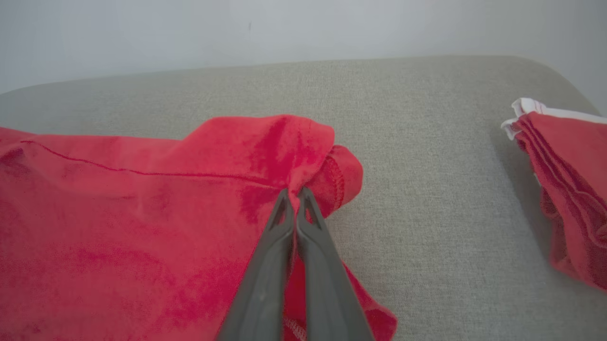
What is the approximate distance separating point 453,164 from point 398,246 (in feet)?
0.327

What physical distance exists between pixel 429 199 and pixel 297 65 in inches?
10.35

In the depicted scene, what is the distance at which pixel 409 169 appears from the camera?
0.699 ft

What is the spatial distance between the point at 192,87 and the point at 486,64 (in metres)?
0.413

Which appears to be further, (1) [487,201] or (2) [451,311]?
(1) [487,201]

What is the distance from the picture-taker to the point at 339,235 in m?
0.187

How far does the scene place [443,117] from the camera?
9.72 inches

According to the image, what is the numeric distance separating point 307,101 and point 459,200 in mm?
191

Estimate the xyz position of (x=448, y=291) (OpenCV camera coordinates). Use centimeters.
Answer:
(10.3, 7.5, 16.2)

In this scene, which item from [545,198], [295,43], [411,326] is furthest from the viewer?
[295,43]

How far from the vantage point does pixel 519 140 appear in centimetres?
19.2

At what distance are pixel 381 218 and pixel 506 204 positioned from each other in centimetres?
10.8

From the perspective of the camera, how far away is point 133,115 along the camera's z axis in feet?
0.959

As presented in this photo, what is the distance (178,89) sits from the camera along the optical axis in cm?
32.1

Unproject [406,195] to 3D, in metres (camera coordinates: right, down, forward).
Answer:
(0.089, 0.007, 0.200)

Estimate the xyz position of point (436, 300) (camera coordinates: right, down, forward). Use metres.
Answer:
(0.094, 0.080, 0.160)

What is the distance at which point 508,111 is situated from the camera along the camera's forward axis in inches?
9.83

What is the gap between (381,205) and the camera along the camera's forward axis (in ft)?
0.643

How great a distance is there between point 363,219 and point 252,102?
0.198 metres

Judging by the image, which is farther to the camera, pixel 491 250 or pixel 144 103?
pixel 144 103

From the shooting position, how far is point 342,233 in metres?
0.187

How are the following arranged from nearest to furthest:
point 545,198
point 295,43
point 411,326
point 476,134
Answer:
point 411,326
point 545,198
point 476,134
point 295,43

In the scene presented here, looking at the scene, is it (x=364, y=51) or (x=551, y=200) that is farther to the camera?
(x=364, y=51)
